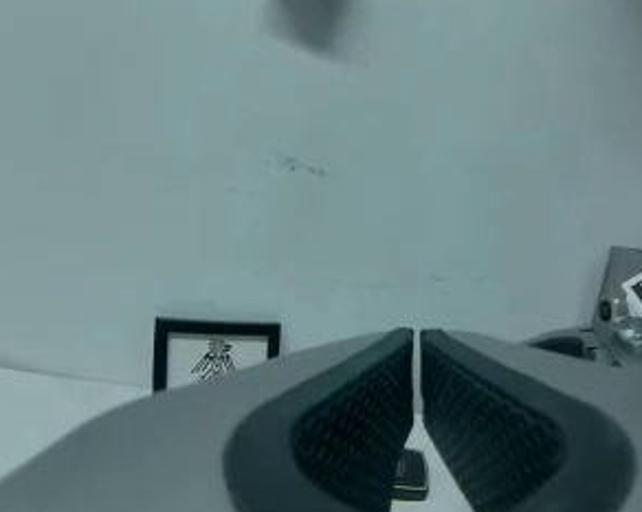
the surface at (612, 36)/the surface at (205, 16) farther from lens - The surface at (612, 36).
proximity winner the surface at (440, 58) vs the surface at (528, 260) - The surface at (440, 58).
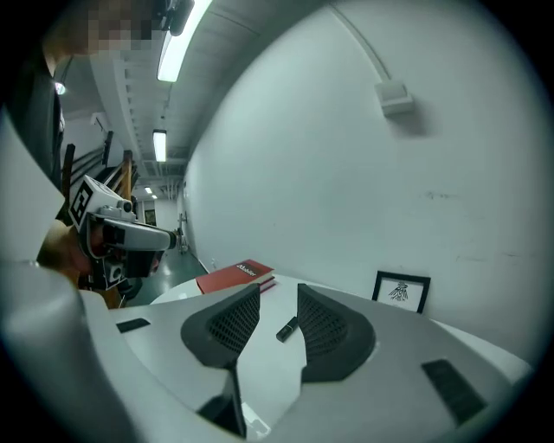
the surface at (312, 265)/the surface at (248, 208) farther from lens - The surface at (248, 208).
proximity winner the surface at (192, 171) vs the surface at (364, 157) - The surface at (364, 157).
